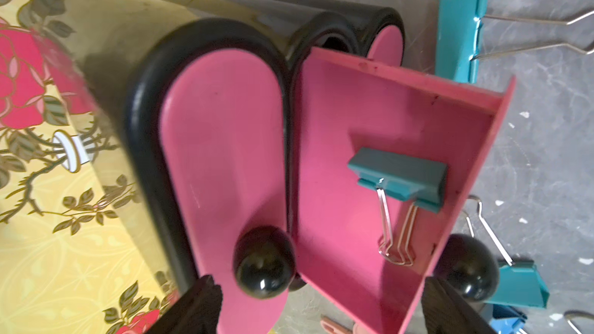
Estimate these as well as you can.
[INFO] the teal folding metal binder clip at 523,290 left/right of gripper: right
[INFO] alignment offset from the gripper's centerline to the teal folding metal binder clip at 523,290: 15.1 cm right and 8.7 cm down
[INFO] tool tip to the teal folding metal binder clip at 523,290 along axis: 6.3 cm
